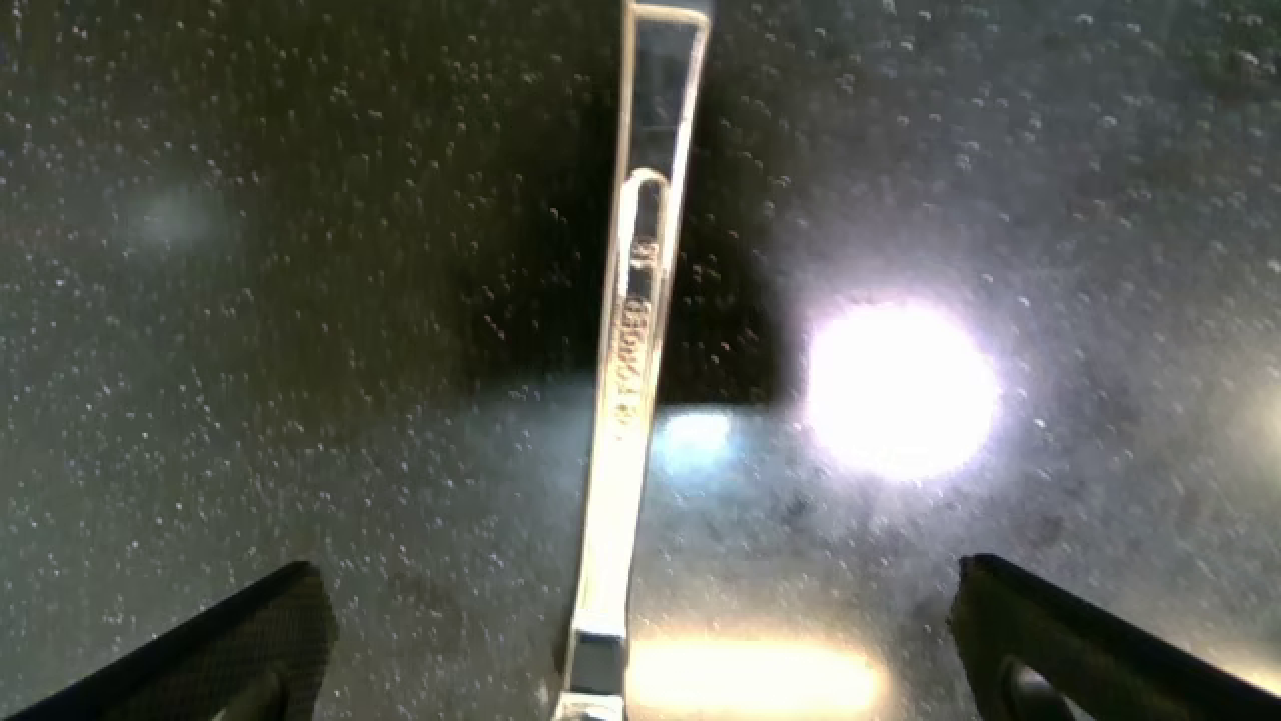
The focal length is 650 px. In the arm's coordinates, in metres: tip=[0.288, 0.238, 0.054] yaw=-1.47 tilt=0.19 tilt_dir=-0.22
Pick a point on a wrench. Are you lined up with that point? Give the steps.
Wrench: pixel (637, 341)
Going straight down, the gripper lands at: (629, 468)
Offset right in the picture ≈ 0.002 m
Offset up in the picture ≈ 0.029 m
Picture right, in the arm's axes = (cos(yaw), sin(yaw)) = (cos(-1.47), sin(-1.47)) = (0.101, -0.995)
Picture up, in the arm's axes = (-sin(yaw), cos(yaw)) = (0.995, 0.101)
Move = offset right × picture right + offset up × picture up = 0.002 × (0.101, -0.995) + 0.029 × (0.995, 0.101) = (0.029, 0.001) m
Goal = tip + move = (0.288, 0.238) + (0.029, 0.001) = (0.317, 0.239) m
Distance to move = √(0.029² + 0.001²) = 0.029 m
Lined up (within 0.02 m)? 0.029 ≥ 0.02, so no
